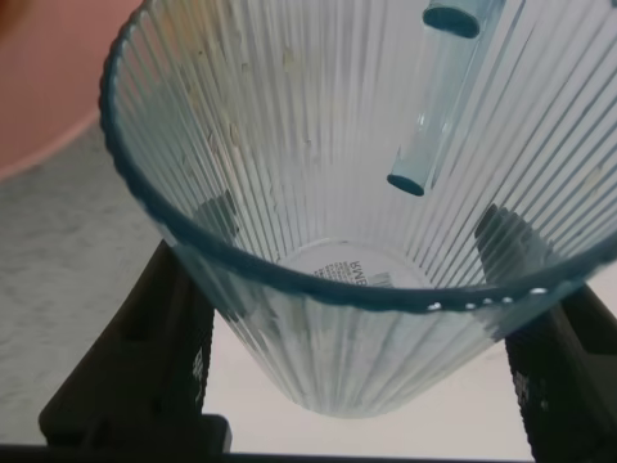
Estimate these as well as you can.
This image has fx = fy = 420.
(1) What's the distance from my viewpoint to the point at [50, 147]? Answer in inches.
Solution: 4.8 in.
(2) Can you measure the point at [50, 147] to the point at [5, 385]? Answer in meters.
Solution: 0.171 m.
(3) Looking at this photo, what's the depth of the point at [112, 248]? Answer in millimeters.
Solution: 259 mm.
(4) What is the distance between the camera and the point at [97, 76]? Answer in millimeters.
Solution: 131 mm.
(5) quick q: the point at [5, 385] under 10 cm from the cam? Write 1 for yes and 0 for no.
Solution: 0
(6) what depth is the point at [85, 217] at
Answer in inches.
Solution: 9.2 in.
